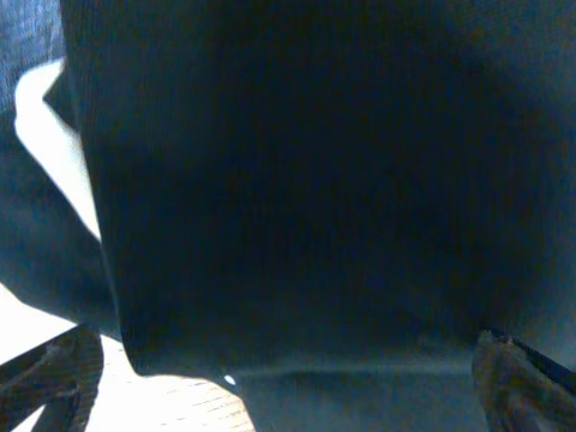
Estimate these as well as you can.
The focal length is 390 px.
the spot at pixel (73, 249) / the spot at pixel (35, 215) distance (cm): 1.5
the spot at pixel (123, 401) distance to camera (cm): 14.3
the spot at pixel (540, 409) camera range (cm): 7.0
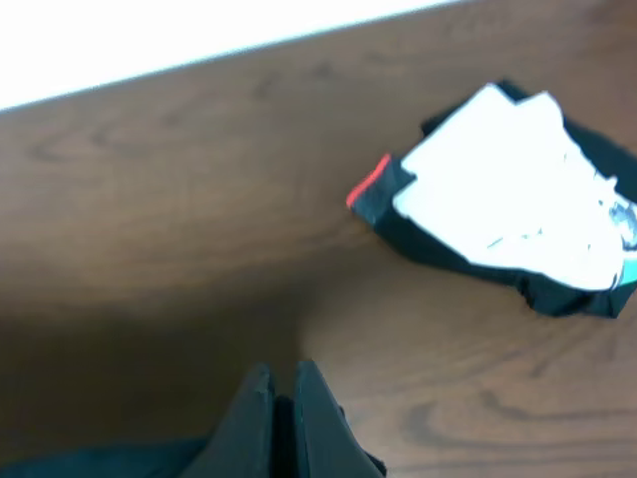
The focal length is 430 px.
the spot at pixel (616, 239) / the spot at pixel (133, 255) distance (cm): 51.9
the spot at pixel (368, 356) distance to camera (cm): 45.2
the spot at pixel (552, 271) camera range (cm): 43.8
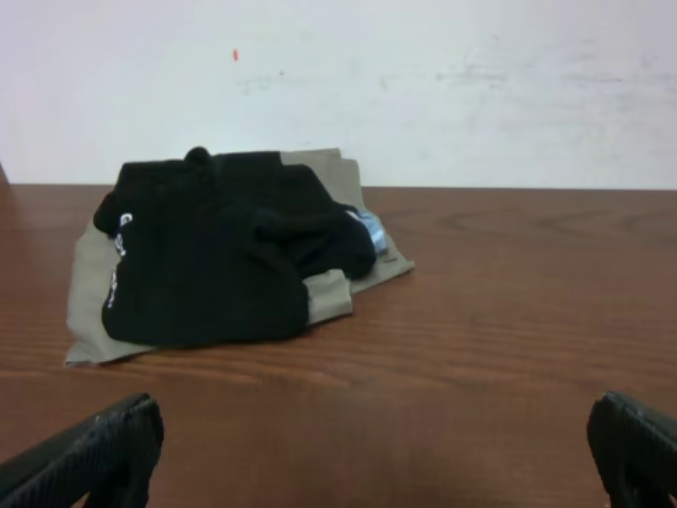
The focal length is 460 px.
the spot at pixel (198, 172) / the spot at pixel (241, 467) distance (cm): 26.8
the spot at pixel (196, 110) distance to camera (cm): 59.1
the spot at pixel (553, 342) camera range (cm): 34.3
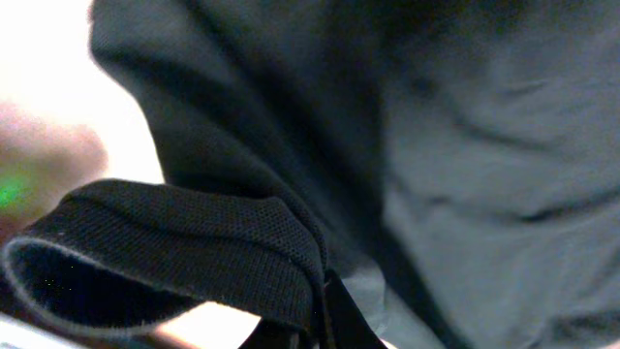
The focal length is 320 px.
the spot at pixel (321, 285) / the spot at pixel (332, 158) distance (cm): 11.4
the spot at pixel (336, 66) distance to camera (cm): 16.4
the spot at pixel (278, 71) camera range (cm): 15.7
